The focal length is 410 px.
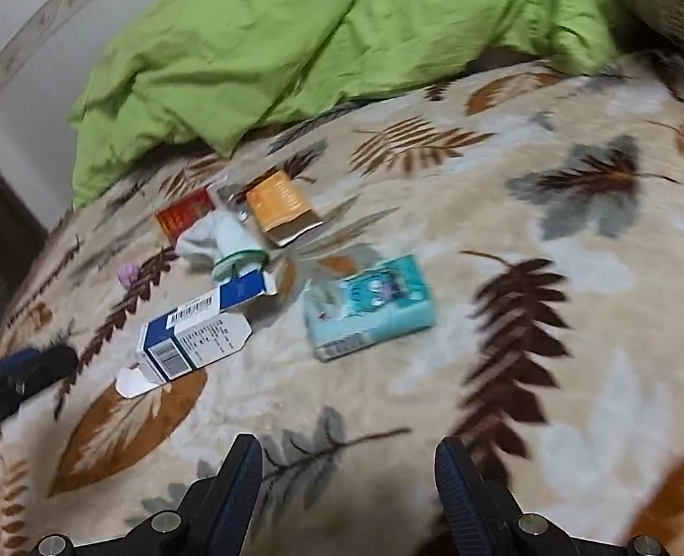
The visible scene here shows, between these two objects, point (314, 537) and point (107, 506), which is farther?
point (107, 506)

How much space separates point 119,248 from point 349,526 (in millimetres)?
499

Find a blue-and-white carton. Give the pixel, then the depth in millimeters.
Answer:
(196, 336), 275 millimeters

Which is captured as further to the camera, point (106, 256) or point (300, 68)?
point (300, 68)

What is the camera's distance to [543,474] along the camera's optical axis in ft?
0.487

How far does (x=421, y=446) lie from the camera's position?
0.599 ft

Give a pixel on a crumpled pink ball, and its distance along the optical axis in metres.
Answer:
[127,273], 0.410 metres

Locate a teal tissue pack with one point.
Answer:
(370,303)

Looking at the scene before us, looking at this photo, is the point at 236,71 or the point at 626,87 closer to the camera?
the point at 626,87

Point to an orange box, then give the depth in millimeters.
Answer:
(282,205), 371 millimeters

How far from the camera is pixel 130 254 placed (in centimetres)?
47.8

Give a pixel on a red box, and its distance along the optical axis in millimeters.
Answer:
(186, 214), 408 millimeters

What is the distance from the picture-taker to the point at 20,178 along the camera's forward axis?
0.953 meters

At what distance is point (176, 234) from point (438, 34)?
453 millimetres

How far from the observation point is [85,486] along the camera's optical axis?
232 mm

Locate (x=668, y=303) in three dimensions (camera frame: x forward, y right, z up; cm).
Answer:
(18.0, 19.0, -0.7)

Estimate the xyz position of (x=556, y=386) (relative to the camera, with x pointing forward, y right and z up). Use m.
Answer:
(0.177, 0.107, -0.051)

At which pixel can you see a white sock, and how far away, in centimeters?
[221,240], 33.2 centimeters

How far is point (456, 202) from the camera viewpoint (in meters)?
0.320

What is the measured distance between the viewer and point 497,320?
0.727 feet

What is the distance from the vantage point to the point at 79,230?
67.7cm

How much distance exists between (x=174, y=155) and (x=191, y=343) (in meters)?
0.527

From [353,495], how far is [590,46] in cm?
58.7
